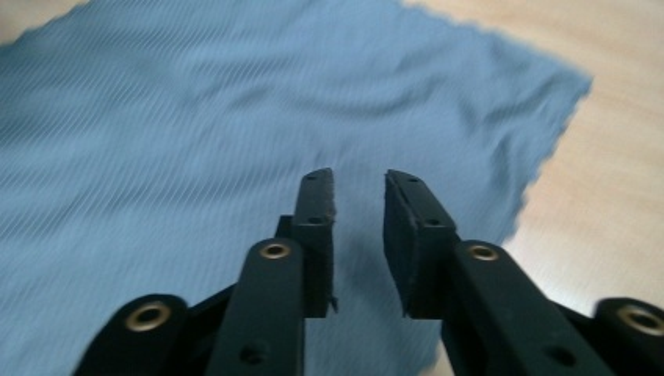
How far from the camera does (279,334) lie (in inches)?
1.97

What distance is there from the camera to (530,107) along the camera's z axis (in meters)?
0.149

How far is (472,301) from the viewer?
0.060 metres

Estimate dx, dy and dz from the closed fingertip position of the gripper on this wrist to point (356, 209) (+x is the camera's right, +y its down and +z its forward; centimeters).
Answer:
(0.1, 0.2, 1.8)

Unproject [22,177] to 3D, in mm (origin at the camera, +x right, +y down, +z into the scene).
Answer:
(-126, -4, 138)

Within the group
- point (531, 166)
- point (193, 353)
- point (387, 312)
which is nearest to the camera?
point (193, 353)

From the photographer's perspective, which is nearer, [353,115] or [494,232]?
[494,232]

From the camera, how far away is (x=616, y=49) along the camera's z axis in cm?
16.2

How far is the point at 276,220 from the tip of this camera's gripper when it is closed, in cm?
3.4

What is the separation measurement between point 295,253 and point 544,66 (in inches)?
6.15

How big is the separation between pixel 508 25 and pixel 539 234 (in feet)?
0.361

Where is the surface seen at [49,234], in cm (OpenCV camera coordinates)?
(-10.6, 1.8, 12.7)

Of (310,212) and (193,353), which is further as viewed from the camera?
(310,212)

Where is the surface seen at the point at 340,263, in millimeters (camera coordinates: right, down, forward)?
(3, 27, 121)

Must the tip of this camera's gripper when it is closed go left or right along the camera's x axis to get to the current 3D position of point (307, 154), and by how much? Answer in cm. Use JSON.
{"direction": "left", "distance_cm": 1.9}

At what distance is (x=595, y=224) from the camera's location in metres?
0.125

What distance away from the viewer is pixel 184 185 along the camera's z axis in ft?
0.440

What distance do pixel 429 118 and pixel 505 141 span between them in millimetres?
32

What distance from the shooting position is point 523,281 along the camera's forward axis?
6.1 centimetres

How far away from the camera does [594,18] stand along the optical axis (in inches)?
6.77

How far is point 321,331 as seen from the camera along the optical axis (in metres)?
0.112

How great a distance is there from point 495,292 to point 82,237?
0.139m

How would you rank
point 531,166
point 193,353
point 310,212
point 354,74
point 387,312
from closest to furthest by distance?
point 193,353 < point 310,212 < point 387,312 < point 531,166 < point 354,74

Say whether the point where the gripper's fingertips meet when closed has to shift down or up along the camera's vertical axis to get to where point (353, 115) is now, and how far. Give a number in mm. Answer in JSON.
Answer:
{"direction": "up", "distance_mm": 38}

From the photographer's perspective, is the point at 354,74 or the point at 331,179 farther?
the point at 354,74

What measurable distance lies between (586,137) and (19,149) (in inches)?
9.45
